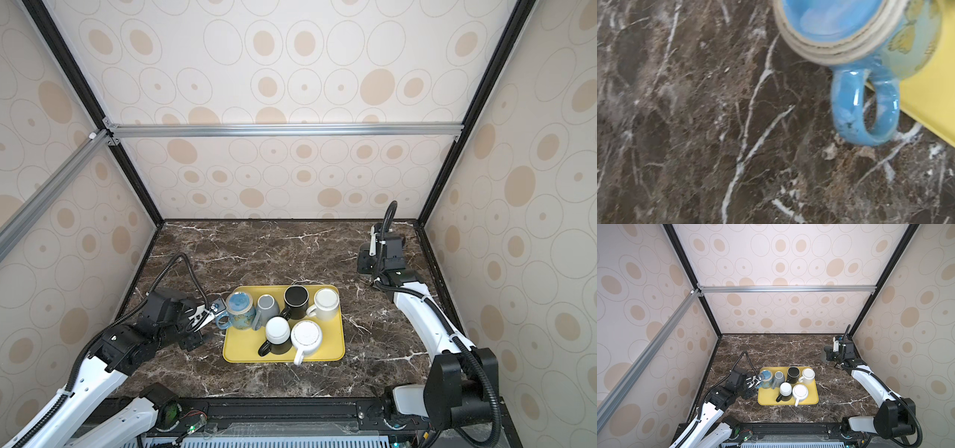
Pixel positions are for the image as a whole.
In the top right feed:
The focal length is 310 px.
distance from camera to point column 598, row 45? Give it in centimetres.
52 centimetres
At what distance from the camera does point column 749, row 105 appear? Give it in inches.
14 inches
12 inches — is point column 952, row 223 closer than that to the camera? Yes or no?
Yes
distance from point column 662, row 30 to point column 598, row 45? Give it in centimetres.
15 centimetres
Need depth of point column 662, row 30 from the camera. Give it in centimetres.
43 centimetres
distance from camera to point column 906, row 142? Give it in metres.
0.24 metres
